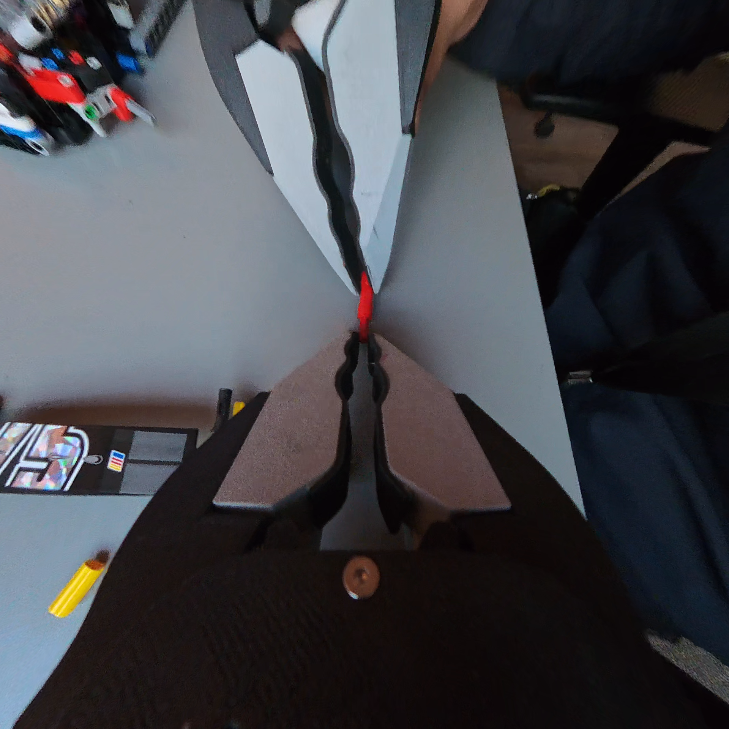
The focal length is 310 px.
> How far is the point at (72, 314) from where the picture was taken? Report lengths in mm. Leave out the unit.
140
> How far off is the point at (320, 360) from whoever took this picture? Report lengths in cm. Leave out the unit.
11.0
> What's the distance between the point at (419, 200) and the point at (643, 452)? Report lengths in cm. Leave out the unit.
18.7
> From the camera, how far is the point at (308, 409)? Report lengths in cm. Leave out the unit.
8.9
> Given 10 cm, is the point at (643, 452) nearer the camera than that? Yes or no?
No
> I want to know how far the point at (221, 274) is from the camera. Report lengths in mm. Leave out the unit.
155
